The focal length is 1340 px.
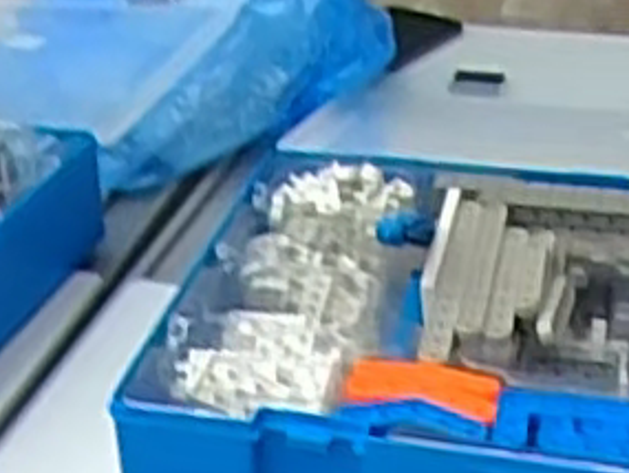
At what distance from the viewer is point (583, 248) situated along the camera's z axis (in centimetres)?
67.1

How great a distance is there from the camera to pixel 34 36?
1004 millimetres

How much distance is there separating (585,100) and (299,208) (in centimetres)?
38.1

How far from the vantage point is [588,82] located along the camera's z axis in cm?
101.5

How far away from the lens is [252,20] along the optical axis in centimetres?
92.4

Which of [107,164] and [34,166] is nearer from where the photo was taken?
[34,166]

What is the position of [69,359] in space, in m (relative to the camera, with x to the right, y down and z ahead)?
(-0.146, 0.073, 0.794)

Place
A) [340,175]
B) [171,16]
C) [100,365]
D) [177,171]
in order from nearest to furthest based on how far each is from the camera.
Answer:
[340,175] < [100,365] < [177,171] < [171,16]

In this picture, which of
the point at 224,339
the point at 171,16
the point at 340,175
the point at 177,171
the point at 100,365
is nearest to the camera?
the point at 224,339

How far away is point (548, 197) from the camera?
27.43 inches

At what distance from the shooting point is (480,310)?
0.608m

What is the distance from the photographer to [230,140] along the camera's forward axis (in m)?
0.880

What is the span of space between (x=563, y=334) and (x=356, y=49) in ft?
1.245

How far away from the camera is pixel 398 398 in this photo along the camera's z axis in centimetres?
54.3

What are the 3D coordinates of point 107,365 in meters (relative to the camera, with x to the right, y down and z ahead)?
(-0.124, 0.077, 0.796)

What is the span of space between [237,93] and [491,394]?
398mm

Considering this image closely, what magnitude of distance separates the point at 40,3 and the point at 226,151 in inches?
10.27

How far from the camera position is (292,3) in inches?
36.22

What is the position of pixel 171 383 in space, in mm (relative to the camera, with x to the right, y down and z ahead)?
(-60, 61, 559)

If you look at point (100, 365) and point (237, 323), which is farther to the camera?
point (100, 365)

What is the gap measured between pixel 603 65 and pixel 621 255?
39.2 centimetres

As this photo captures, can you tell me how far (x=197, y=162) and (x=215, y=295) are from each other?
259mm

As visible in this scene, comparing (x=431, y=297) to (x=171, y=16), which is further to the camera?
(x=171, y=16)
